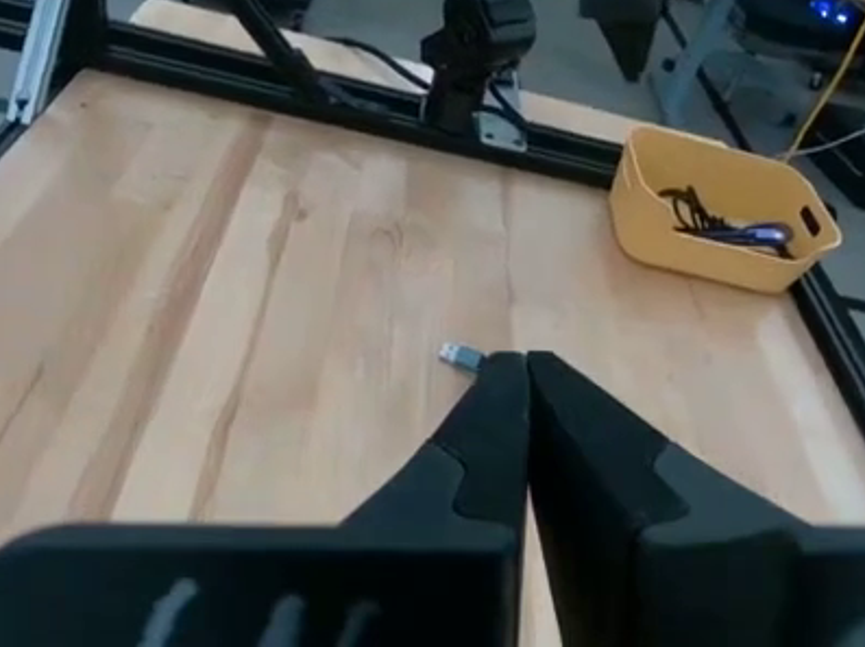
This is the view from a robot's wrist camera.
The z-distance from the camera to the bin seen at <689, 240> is 64 centimeters.
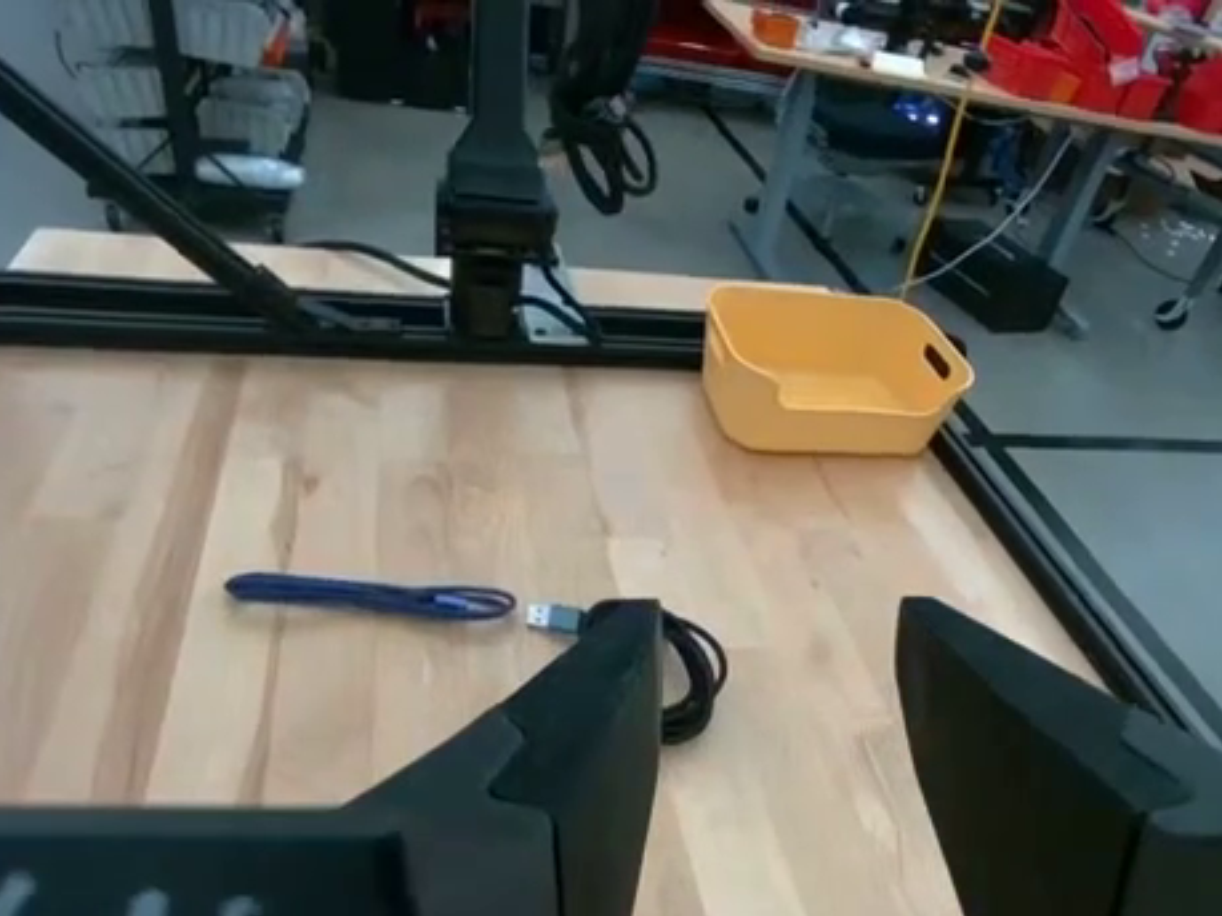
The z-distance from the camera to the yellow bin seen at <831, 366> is 76 centimeters.
